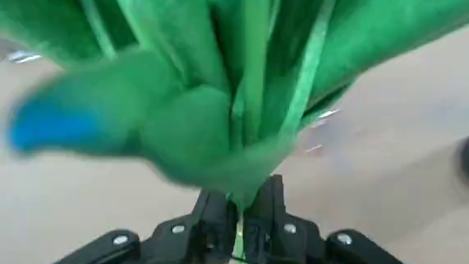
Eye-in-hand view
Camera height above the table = 552 millimeters
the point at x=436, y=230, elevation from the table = 0 millimeters
